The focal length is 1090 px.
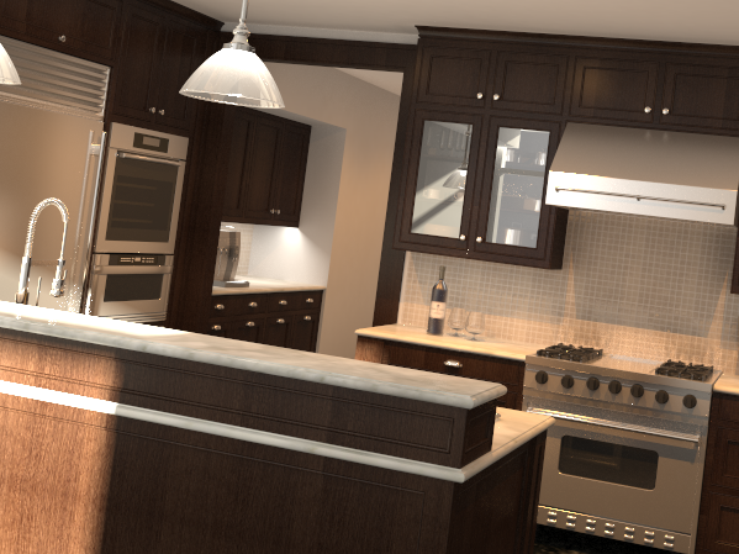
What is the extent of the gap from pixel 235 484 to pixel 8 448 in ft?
2.41

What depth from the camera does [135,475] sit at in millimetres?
3135

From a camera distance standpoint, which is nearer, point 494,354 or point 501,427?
point 501,427

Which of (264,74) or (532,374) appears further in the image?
(532,374)

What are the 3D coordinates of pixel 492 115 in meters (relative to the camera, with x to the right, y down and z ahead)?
(0.67, -0.88, 5.83)

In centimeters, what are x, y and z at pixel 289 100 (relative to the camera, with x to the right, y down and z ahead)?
(-56, -124, 767)

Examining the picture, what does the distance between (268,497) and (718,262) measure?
349 centimetres

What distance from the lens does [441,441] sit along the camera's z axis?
2798mm

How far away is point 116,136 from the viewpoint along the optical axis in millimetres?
5980

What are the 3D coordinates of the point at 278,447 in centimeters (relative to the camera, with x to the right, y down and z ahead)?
(-24, 45, 296)

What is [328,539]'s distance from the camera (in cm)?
292

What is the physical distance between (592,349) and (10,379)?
3355 millimetres

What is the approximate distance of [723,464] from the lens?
5.11 meters

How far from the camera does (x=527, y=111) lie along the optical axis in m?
5.76

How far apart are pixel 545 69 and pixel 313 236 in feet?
11.2

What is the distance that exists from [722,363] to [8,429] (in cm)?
375

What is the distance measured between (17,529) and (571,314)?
3.46m

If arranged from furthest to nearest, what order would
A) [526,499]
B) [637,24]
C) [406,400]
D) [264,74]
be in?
[637,24] → [526,499] → [264,74] → [406,400]

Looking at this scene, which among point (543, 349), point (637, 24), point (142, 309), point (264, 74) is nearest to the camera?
point (264, 74)

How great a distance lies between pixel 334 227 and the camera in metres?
8.70

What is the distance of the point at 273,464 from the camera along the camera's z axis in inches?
117

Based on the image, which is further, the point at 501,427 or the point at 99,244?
the point at 99,244

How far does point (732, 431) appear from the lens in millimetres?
5090
